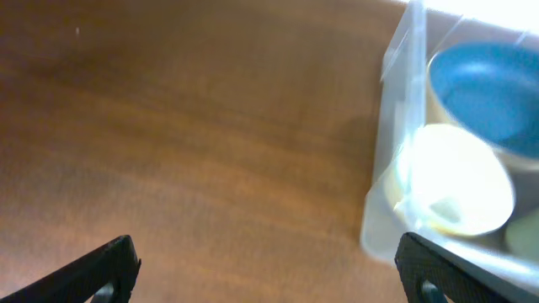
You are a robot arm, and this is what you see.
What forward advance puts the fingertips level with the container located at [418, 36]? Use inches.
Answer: ~10.1 inches
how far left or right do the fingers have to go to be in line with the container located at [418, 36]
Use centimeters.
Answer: Right by 16.4 centimeters
